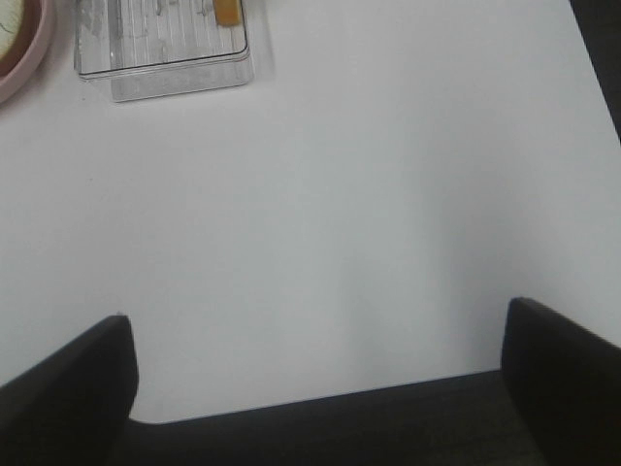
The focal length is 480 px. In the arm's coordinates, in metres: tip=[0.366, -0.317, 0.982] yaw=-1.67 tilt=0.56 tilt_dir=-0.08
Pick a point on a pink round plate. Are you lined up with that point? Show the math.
Pink round plate: at (24, 68)
Going straight down, the gripper lands at: (306, 323)
Offset right in the picture ≈ -0.229 m
Offset up in the picture ≈ 0.202 m
Picture right, in the arm's axes = (cos(yaw), sin(yaw)) = (cos(-1.67), sin(-1.67)) = (-0.099, -0.995)
Picture up, in the arm's axes = (-sin(yaw), cos(yaw)) = (0.995, -0.099)
Move = offset right * picture right + offset up * picture up = -0.229 * (-0.099, -0.995) + 0.202 * (0.995, -0.099) = (0.224, 0.208) m
Goal = tip + move = (0.366, -0.317) + (0.224, 0.208) = (0.590, -0.109) m
Distance to move = sqrt(0.224^2 + 0.208^2) = 0.306 m
Lined up (within 0.02 m)? 0.306 >= 0.02, so no
